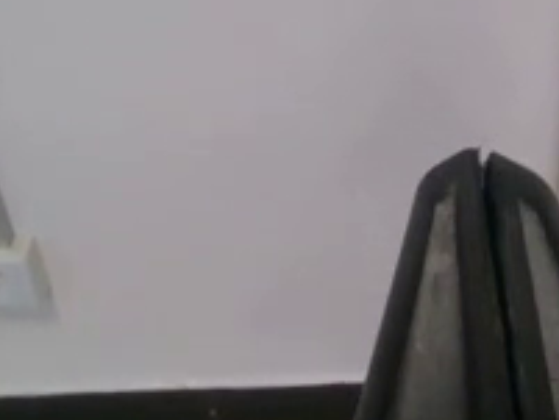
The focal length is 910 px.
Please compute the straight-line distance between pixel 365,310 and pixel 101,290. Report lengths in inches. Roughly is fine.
10 in

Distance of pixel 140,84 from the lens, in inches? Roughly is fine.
29 in

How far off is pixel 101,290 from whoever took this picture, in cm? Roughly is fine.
88 cm

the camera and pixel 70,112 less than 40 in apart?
yes

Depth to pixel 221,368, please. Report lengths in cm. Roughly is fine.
94 cm

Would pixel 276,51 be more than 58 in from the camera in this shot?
no

